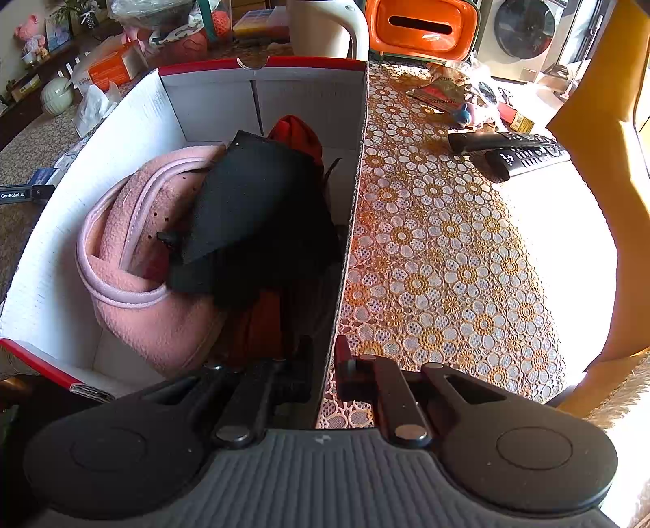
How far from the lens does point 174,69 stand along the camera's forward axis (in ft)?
0.722

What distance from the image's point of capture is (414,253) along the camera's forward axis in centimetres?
25.0

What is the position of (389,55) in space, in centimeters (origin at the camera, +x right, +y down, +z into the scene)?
(10.9, -34.3, 38.7)

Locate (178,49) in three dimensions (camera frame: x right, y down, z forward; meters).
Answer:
(-0.246, -0.380, 0.377)

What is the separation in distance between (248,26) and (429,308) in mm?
554

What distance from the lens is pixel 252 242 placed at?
162mm

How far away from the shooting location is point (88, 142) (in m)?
0.171

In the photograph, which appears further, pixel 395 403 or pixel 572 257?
pixel 572 257

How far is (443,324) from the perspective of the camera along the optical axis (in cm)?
22.3

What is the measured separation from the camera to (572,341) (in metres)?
0.211

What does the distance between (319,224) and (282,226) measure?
0.99 inches

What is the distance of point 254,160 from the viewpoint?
0.172 meters

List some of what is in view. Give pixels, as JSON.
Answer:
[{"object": "washing machine", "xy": [524, 29]}]

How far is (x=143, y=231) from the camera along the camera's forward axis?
155 millimetres

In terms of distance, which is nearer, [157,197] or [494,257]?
[157,197]

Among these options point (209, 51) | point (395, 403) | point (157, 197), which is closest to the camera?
point (395, 403)

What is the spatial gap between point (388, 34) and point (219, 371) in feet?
1.634

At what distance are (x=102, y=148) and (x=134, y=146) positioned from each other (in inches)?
1.65
